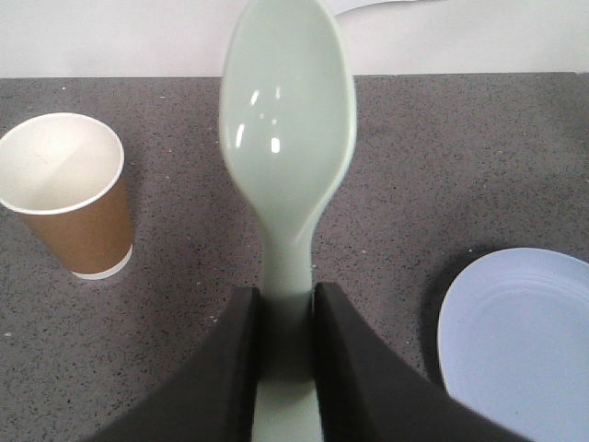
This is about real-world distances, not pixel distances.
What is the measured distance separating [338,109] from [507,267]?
0.370 m

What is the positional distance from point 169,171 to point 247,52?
1.191 ft

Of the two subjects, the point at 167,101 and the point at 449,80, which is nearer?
the point at 167,101

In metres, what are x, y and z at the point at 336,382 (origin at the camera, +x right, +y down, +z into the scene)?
(0.009, 0.034, 0.087)

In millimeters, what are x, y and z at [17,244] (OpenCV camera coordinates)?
(-242, 39, 416)

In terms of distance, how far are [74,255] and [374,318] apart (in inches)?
10.12

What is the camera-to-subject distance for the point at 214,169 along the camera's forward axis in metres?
0.490

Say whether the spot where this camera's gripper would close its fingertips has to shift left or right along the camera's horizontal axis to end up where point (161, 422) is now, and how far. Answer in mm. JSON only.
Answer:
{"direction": "left", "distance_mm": 18}

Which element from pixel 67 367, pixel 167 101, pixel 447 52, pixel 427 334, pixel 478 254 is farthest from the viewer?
pixel 447 52

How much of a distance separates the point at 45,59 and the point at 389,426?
0.582 metres

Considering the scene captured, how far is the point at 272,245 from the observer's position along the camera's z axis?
4.76 inches

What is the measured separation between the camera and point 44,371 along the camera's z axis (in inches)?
14.09

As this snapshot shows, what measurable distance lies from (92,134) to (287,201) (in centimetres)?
27.5

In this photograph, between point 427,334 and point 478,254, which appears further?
point 478,254

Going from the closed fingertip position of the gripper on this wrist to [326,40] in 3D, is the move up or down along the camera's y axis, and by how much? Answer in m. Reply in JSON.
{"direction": "up", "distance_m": 0.078}

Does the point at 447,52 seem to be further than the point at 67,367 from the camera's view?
Yes

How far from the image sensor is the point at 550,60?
2.003 ft

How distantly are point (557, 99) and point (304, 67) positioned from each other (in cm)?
60.5

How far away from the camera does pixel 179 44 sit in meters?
0.549

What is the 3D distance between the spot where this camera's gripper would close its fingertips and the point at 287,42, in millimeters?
79

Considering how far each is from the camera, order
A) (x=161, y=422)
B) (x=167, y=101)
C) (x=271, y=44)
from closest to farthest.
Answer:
(x=161, y=422), (x=271, y=44), (x=167, y=101)

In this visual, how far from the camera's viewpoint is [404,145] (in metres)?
0.543

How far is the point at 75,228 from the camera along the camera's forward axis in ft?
1.041

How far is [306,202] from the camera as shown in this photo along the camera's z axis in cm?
12.6

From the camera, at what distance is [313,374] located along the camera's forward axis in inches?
4.38

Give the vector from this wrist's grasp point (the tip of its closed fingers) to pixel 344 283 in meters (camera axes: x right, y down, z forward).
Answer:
(0.053, 0.047, 0.312)

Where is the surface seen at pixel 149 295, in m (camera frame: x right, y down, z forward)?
(-0.120, 0.082, 0.403)
